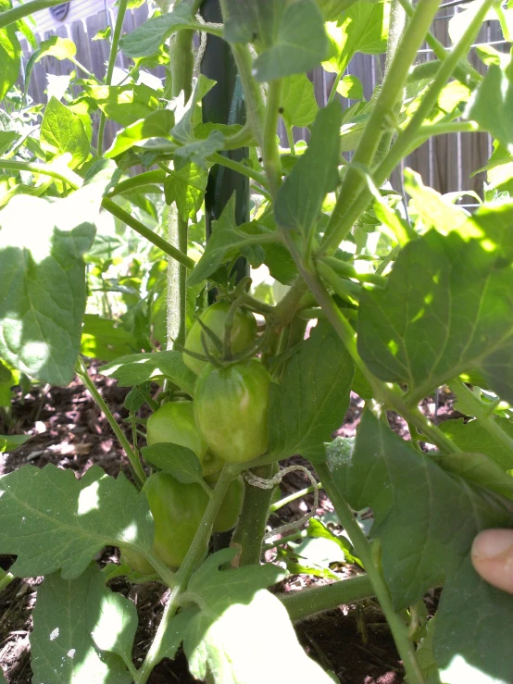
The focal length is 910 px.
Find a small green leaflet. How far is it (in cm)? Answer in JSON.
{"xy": [311, 397], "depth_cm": 46.8}
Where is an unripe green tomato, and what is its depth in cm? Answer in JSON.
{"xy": [233, 410], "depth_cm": 45.4}
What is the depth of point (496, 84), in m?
0.384
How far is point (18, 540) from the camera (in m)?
0.499
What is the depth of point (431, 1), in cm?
39.3
